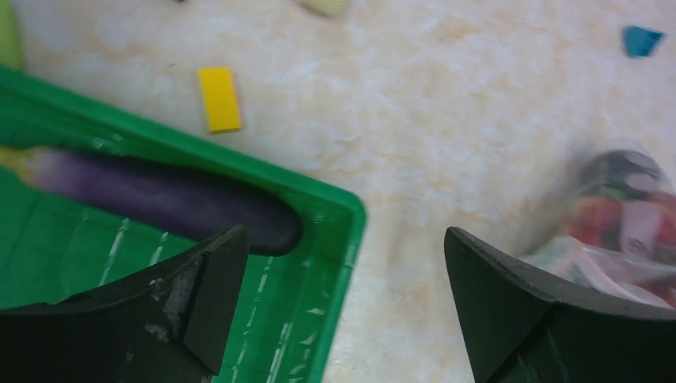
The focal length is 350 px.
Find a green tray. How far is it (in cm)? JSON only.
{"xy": [73, 246], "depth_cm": 23.7}
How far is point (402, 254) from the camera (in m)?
0.32
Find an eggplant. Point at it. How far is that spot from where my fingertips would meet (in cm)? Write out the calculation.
Where the fingertips would meet: pixel (343, 236), depth ~ 14.9 cm
Eggplant: pixel (184, 199), depth ~ 22.4 cm
Ahead = object depth - fingertip depth = 22.4 - 14.9 = 7.5 cm
Right of the fingertips ~ -10.4 cm
Down from the fingertips ~ -1.4 cm
Distance = sqrt(ahead**2 + right**2 + down**2) = sqrt(7.5**2 + (-10.4)**2 + (-1.4)**2) = 12.9 cm
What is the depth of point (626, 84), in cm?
46.0
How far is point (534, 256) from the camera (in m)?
0.30
